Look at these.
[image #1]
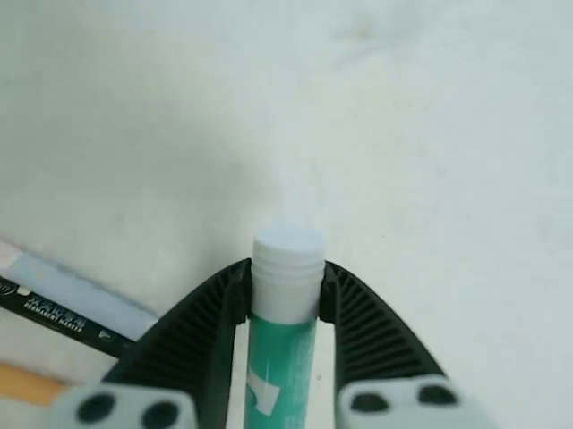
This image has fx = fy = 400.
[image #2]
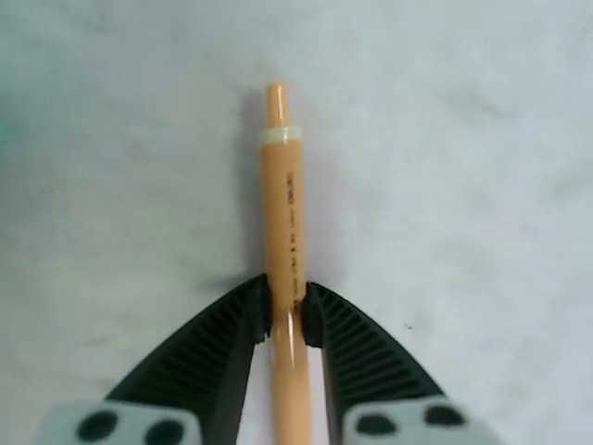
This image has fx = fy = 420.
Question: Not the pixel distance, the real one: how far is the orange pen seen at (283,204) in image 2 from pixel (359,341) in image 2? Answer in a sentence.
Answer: As the crow flies, the orange pen seen at (283,204) in image 2 to pixel (359,341) in image 2 is 0.045 m.

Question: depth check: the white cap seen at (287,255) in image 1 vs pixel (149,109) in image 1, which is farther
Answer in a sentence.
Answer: Of the two, the white cap seen at (287,255) in image 1 and pixel (149,109) in image 1, the farther is pixel (149,109) in image 1.

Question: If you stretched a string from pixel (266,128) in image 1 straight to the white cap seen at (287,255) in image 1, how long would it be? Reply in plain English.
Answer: Straight-line distance, pixel (266,128) in image 1 to the white cap seen at (287,255) in image 1: 0.072 m.

